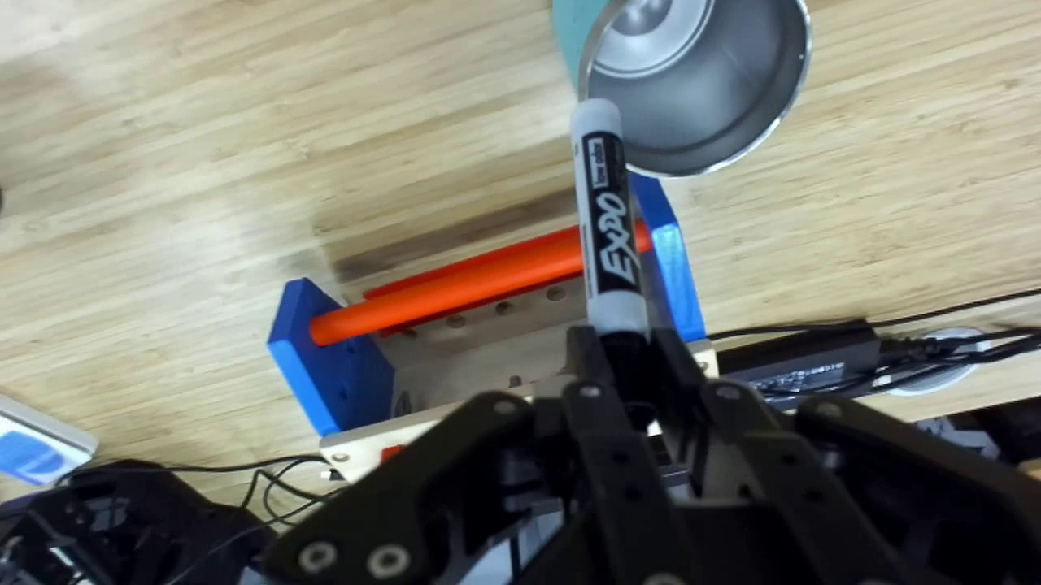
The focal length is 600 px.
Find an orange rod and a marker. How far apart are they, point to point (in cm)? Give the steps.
Orange rod: pixel (540, 261), depth ≈ 35.3 cm
Marker: pixel (616, 305), depth ≈ 16.3 cm
Gap across the image ≈ 2.7 cm
Depth gap = 35.3 - 16.3 = 19.0 cm
Straight-line distance = sqrt(gap across the image^2 + depth gap^2) = sqrt(2.7^2 + 19.0^2) = 19.2 cm
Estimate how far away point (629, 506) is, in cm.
8.5
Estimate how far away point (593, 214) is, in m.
0.182
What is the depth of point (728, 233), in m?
0.437
